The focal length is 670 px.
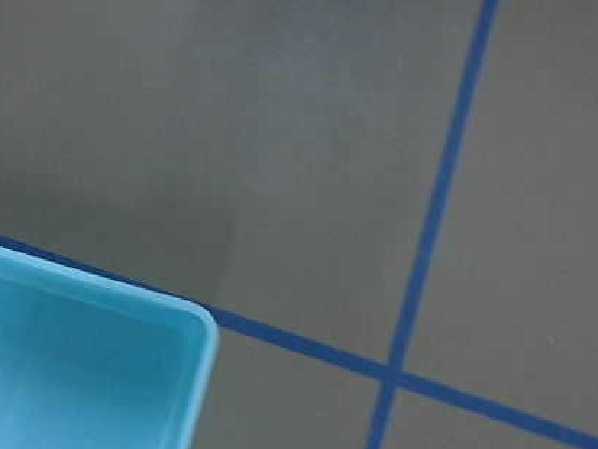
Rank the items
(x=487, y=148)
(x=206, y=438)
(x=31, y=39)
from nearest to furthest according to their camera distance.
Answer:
(x=206, y=438) < (x=31, y=39) < (x=487, y=148)

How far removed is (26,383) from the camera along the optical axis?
37.9 centimetres

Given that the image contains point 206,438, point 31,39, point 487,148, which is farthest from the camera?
point 487,148

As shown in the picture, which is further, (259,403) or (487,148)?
(487,148)

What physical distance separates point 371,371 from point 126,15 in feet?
0.911

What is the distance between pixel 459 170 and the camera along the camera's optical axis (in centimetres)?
45.2

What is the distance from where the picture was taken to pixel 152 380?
15.36 inches

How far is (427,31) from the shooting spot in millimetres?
465

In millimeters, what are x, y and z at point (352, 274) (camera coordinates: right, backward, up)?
(34, -428, -32)

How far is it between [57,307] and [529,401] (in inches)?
11.78

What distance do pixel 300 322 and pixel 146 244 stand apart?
108mm

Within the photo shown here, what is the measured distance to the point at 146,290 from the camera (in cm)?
40.2

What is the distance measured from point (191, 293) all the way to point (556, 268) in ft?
0.781

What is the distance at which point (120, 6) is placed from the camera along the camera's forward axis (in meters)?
0.436

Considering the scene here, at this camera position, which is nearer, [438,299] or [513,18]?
[438,299]

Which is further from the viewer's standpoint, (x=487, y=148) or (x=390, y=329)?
(x=487, y=148)

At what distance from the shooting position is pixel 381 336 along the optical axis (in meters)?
0.423

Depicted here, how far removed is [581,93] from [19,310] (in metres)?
0.394

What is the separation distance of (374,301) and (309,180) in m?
0.088

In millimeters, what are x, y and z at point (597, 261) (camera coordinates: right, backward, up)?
(195, -455, -25)

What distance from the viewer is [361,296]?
426 mm

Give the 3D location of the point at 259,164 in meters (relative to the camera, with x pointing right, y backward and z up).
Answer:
(-0.025, -0.431, 0.039)

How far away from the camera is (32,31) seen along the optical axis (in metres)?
0.423
